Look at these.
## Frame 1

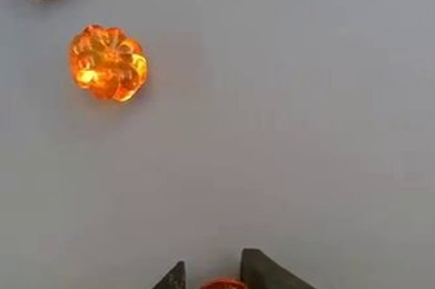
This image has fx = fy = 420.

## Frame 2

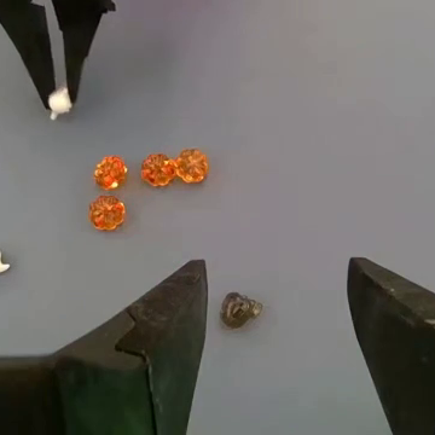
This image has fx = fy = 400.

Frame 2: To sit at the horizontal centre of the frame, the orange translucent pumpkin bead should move right.
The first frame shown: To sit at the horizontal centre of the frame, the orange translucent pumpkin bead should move right.
